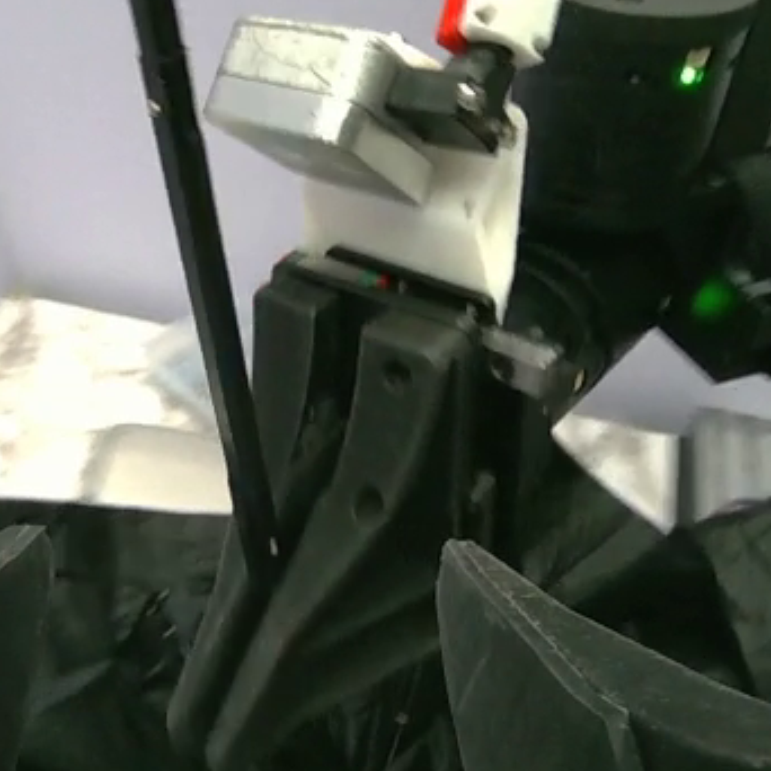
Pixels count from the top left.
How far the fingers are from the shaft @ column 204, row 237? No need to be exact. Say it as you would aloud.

six centimetres

